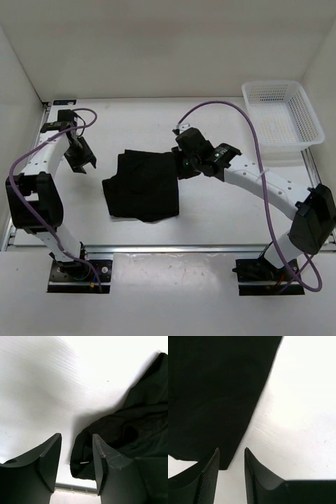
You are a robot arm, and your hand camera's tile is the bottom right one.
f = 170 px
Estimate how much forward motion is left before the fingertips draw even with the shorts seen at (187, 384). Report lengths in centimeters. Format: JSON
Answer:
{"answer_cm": 14.8}
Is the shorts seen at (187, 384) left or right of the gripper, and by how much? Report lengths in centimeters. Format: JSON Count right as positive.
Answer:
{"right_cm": -7.7}
